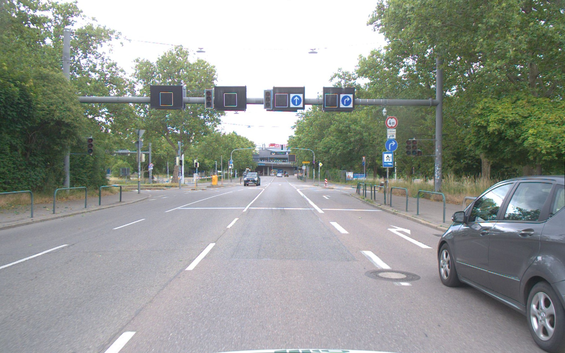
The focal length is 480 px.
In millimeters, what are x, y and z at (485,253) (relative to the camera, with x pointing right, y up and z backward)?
(2387, -915, -5733)

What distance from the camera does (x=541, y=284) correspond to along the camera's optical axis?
4.55 meters

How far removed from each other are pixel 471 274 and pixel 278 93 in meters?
21.5

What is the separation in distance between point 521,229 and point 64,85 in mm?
24194

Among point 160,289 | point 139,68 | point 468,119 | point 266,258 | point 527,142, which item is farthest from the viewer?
point 139,68

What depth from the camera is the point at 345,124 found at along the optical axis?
243 ft

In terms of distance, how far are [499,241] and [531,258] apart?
0.72 metres

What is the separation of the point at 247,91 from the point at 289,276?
2064cm

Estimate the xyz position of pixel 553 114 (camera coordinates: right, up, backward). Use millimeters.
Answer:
(9674, 2043, -17263)

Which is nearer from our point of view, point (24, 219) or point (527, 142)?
point (24, 219)

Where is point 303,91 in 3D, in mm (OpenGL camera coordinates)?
(943, 4372, -26649)

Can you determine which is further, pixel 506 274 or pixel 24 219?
pixel 24 219

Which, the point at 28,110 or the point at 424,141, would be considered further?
the point at 424,141

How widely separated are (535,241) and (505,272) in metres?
0.71

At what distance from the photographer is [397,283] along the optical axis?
268 inches

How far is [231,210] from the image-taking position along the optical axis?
19.6 m

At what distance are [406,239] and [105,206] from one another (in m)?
15.3

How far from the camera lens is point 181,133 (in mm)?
60422

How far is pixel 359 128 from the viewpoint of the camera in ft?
235

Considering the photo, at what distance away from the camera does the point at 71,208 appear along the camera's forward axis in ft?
66.3

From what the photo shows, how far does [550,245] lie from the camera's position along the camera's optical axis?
437cm

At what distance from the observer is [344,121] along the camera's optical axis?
74.5 meters

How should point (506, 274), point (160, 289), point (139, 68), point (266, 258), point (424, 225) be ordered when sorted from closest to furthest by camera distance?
point (506, 274) < point (160, 289) < point (266, 258) < point (424, 225) < point (139, 68)
